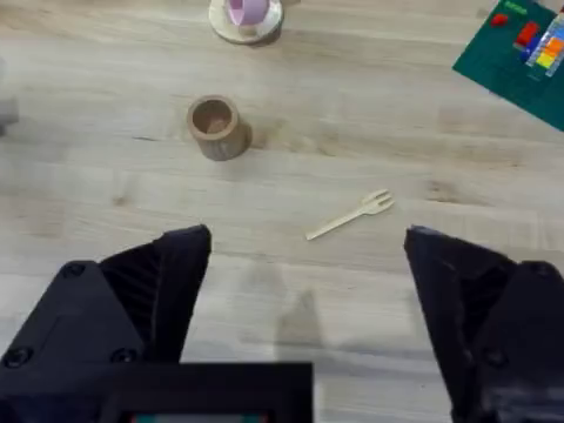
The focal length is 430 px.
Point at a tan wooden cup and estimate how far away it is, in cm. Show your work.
Pixel: (214, 125)
Endpoints: (199, 98), (237, 156)
Size in the image = sqrt((237 - 199)^2 + (156 - 98)^2) = 69 px
True size ≈ 7.9 cm
Depth = focal length * true size / size in the image = 430 * 7.9 / 69 = 49.2 cm
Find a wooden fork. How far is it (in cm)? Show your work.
Pixel: (350, 216)
Endpoints: (305, 237), (390, 195)
Size in the image = sqrt((390 - 305)^2 + (237 - 195)^2) = 95 px
True size ≈ 11.2 cm
Depth = focal length * true size / size in the image = 430 * 11.2 / 95 = 50.7 cm
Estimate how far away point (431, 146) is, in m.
0.53
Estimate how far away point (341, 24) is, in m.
0.59
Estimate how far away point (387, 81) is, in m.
0.56
